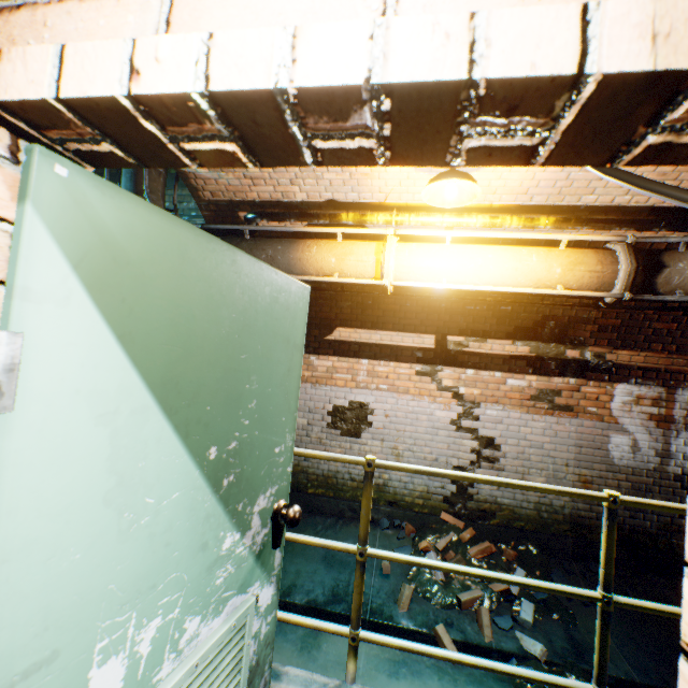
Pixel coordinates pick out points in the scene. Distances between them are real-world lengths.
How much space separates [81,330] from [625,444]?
591 centimetres

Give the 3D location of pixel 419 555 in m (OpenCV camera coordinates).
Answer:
(0.98, 2.74, 4.46)

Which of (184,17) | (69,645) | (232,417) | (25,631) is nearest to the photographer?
(184,17)

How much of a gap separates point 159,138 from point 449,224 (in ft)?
11.4

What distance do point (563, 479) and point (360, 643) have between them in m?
3.28

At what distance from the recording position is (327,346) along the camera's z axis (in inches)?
207

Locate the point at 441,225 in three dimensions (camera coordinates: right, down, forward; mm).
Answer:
(1024, -1250, 3619)

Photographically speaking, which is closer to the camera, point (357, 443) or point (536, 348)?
point (536, 348)

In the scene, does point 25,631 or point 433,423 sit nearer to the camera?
point 25,631

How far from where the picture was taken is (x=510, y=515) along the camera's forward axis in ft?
15.6

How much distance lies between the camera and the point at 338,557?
445 cm

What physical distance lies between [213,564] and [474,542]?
452 cm

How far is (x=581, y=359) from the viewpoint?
4.59 metres

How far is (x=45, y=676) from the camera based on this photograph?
2.20 feet

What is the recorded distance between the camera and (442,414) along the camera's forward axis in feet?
16.3

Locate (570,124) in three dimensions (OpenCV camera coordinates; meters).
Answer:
(0.29, -0.28, 0.44)

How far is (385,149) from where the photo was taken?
0.53m

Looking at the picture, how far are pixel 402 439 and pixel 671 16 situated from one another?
5.04m

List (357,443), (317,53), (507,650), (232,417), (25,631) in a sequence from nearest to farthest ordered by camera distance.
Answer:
1. (317,53)
2. (25,631)
3. (232,417)
4. (507,650)
5. (357,443)

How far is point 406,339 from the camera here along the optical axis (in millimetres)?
5027

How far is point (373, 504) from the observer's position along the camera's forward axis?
16.5ft

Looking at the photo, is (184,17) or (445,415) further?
(445,415)

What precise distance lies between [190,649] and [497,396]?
463 cm
